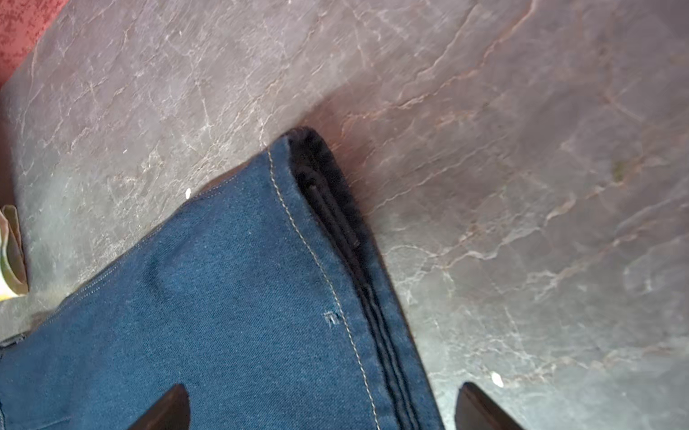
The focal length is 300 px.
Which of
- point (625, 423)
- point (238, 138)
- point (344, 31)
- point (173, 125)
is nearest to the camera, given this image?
point (625, 423)

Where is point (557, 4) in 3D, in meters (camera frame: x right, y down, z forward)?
(0.095, -0.089, 0.151)

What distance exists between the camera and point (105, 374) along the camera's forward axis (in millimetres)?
205

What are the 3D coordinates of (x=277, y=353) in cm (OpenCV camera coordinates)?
(-3.8, 7.4, 16.7)

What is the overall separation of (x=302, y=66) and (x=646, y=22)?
0.537ft

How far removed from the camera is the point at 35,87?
35.9 centimetres

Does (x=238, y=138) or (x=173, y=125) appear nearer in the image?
(x=238, y=138)

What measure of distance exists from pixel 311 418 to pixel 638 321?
0.151 metres

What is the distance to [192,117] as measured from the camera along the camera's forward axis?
240mm

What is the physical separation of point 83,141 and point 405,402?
38.0 cm

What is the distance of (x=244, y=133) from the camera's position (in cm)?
21.7

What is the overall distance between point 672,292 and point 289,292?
16.0 centimetres

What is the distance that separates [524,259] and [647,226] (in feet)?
0.141

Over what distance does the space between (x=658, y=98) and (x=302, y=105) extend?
6.55 inches

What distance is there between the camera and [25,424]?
256 millimetres

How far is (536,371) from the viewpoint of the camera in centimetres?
14.0

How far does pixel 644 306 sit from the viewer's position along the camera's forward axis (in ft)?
0.426

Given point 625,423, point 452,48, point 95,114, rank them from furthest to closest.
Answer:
point 95,114 > point 452,48 > point 625,423

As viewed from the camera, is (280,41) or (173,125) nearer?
(280,41)

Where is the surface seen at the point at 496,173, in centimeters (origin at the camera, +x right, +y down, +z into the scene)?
(7.2, -1.8, 15.4)

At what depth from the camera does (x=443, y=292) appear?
15.8 cm

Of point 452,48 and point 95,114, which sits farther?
point 95,114

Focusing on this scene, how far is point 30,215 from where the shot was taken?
0.344 meters
